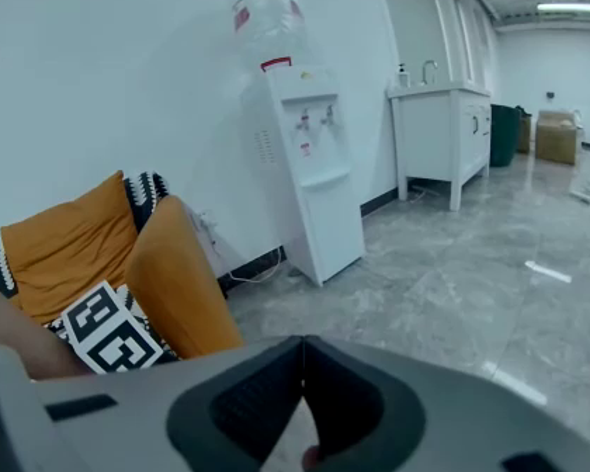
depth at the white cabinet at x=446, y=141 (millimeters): 1024
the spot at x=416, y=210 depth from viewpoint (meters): 1.280
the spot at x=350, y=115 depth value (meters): 1.100
